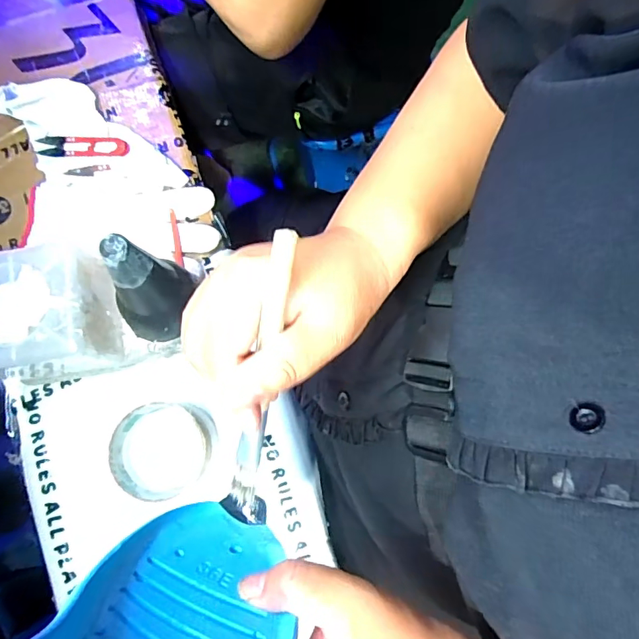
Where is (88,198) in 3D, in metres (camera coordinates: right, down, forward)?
(-0.240, -0.126, 0.488)

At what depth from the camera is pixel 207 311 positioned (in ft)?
0.76

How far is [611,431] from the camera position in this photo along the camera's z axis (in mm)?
169

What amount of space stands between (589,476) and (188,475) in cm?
32.9

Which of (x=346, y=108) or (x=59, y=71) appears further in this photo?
(x=346, y=108)

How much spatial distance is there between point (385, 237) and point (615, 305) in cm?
11.6

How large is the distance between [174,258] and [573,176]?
1.283 feet

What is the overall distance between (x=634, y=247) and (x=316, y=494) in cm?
36.6

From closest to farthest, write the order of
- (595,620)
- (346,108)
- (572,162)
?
(595,620) < (572,162) < (346,108)

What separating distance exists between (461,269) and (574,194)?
0.07 m

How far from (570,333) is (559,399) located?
2.8 centimetres

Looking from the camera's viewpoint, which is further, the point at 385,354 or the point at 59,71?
the point at 59,71

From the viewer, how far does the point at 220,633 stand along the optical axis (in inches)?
7.82

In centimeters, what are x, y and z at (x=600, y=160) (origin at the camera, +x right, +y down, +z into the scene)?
(10.5, -5.9, 17.5)

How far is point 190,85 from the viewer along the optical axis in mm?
624

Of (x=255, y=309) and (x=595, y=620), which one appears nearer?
(x=595, y=620)

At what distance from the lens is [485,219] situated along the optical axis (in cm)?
23.4

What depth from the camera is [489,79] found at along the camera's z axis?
0.885 ft

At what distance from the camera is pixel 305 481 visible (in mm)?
450

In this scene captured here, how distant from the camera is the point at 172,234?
0.49 metres

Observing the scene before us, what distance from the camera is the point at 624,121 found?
0.17m

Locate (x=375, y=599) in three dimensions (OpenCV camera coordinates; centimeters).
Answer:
(2.6, 13.2, 22.1)

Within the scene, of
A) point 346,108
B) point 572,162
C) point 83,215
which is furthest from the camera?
point 346,108
